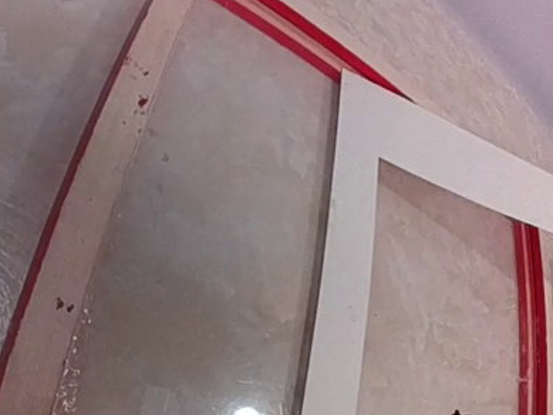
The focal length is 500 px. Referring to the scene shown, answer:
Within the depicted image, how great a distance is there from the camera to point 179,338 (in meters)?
0.167

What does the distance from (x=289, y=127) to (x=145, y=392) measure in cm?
13.9

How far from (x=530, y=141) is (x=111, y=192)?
1.473ft

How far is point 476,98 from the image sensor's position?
40.9cm

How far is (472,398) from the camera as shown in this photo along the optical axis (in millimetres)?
266

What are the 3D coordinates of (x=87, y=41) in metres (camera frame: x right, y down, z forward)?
(-0.074, -0.066, 0.182)

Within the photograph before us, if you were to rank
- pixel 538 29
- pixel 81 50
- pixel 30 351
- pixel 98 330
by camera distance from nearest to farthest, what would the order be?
pixel 30 351 < pixel 98 330 < pixel 81 50 < pixel 538 29

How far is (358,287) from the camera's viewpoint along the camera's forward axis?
0.761 ft

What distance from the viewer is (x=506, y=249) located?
1.150 feet

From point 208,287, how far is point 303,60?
0.143m

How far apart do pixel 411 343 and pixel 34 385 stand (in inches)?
7.16

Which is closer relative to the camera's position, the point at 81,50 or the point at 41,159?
the point at 41,159

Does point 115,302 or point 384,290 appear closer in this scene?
point 115,302

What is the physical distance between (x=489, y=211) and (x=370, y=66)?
0.147 meters

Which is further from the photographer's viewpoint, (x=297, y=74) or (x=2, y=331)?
(x=297, y=74)

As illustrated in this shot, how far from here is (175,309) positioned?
170 mm

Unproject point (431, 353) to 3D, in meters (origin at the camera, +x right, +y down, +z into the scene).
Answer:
(0.084, 0.077, 0.253)

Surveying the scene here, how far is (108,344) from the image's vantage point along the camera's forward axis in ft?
0.493

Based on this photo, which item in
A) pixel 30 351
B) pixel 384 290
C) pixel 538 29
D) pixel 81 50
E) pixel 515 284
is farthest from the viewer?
pixel 538 29

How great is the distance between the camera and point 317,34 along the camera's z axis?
0.262m

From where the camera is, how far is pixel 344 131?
0.264m

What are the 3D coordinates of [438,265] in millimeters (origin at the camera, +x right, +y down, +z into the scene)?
(95, 33, 282)

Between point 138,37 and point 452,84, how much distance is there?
0.284 metres
